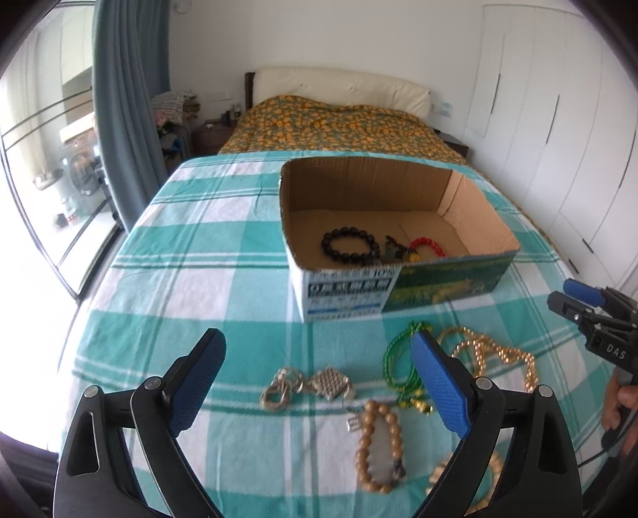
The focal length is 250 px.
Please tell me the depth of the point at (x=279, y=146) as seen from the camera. Approx. 1.426m.
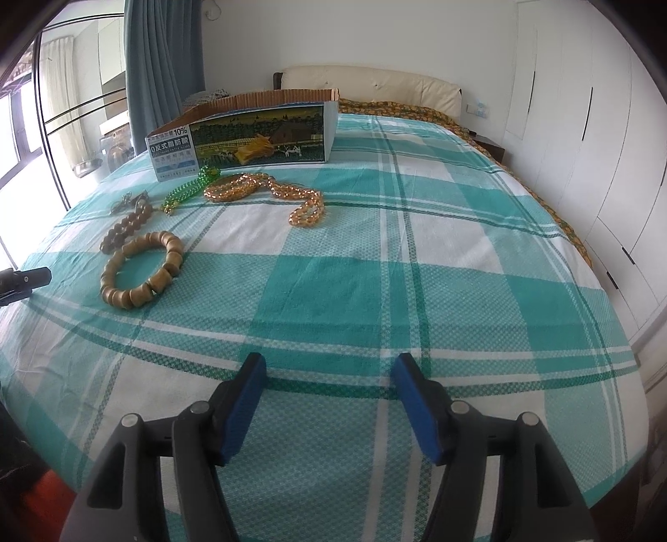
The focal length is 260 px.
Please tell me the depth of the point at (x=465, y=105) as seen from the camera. Approx. 1.809m.
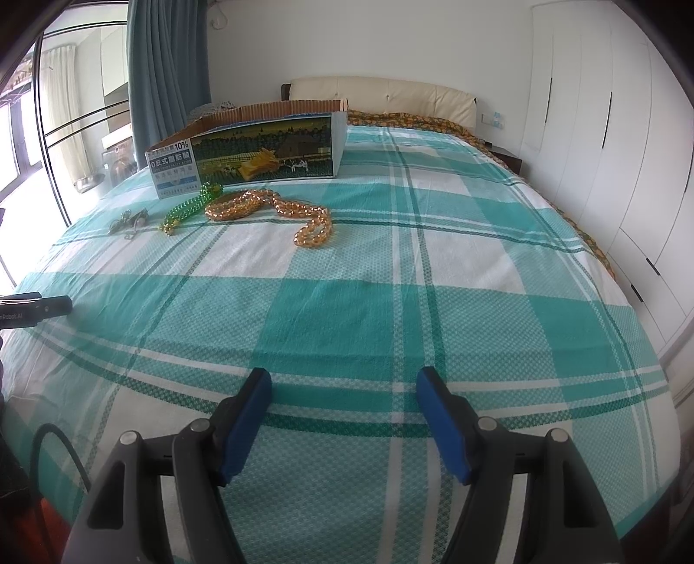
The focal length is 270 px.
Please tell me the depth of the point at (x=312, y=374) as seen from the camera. Approx. 0.126m.
